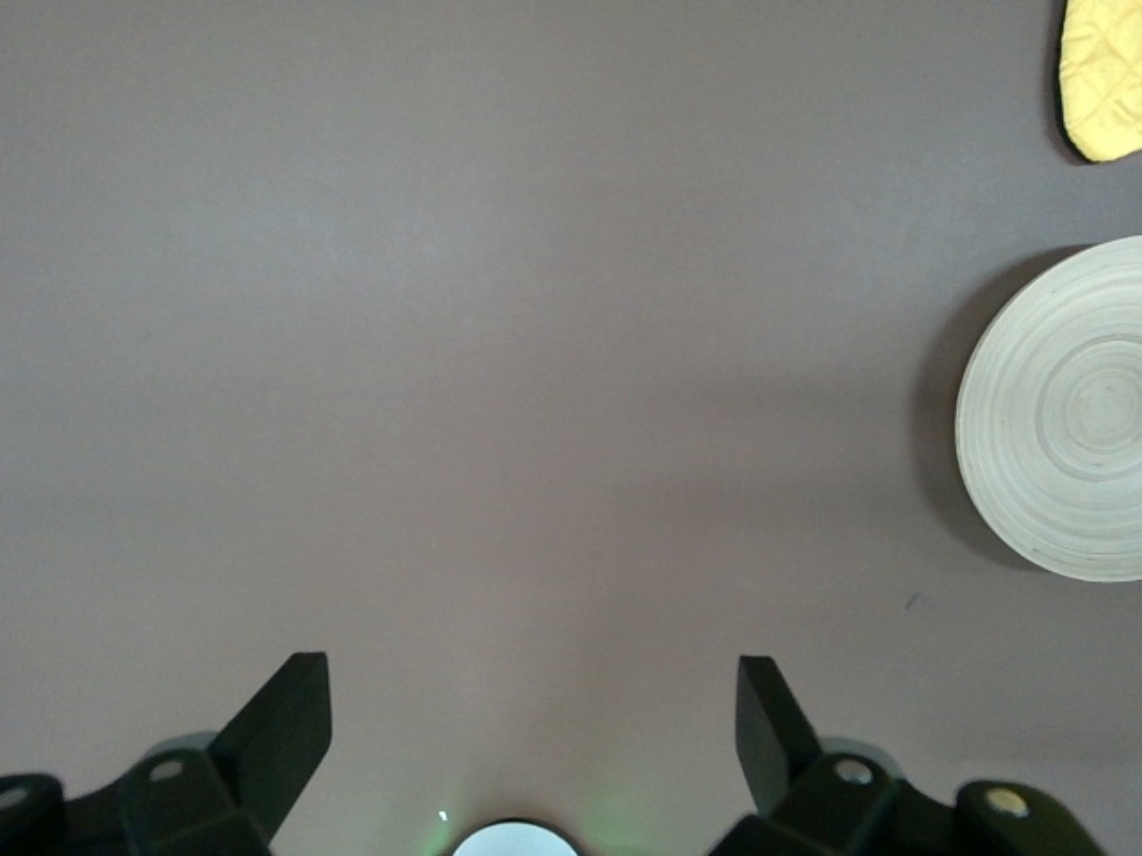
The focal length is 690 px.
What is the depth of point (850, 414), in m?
0.628
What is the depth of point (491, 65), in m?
0.573
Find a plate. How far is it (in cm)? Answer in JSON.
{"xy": [1048, 409], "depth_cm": 60.8}
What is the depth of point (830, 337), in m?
0.615
